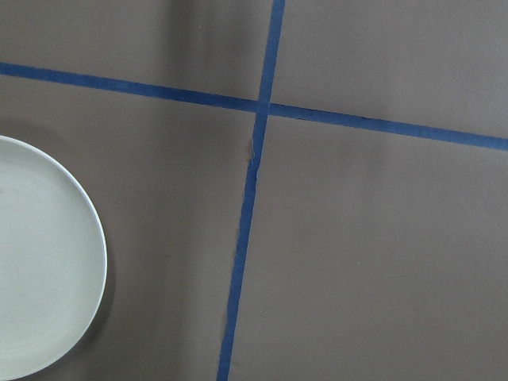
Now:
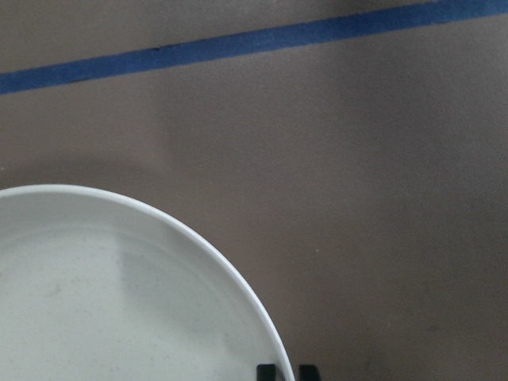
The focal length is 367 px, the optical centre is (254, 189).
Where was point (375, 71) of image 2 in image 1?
[174, 119]
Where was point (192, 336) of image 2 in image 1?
[43, 228]
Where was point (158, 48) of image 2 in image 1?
[65, 73]
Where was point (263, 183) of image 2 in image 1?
[102, 160]
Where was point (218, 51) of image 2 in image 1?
[96, 84]
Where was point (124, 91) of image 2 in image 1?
[40, 90]
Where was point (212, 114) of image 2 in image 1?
[85, 116]
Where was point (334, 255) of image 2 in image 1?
[129, 206]
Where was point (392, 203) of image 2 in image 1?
[164, 188]
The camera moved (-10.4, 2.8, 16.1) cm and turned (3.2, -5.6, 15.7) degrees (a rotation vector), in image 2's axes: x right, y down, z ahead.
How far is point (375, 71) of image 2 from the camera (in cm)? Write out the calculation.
In image 1: (174, 119)
Lens distortion: small
Corrected for the turn = (174, 119) rotated by (-3.2, 5.6, -15.7) degrees = (198, 160)
Parallax in x = 198 - 375 = -177 px
Pixels from centre = 198 - 254 = -56 px
Depth = (focal length * move right - pixels from centre * move ahead) / parallax = (367 * (-10.4) - (-56) * 16.1) / (-177) = (-3816.8 - (-901.6)) / (-177) = -2915.2 / (-177) = 16.5 cm
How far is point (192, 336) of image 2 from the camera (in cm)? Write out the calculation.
In image 1: (43, 228)
Lens distortion: small
Corrected for the turn = (43, 228) rotated by (-3.2, 5.6, -15.7) degrees = (106, 295)
Parallax in x = 106 - 192 = -86 px
Pixels from centre = 106 - 254 = -148 px
Depth = (focal length * move right - pixels from centre * move ahead) / parallax = (367 * (-10.4) - (-148) * 16.1) / (-86) = (-3816.8 - (-2382.8)) / (-86) = -1434 / (-86) = 16.7 cm
